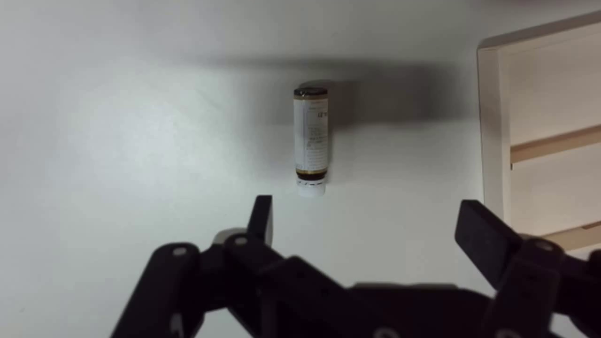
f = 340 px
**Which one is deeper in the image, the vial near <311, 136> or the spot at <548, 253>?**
The vial near <311, 136>.

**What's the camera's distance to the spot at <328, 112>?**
256 mm.

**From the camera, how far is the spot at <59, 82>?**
231 mm.

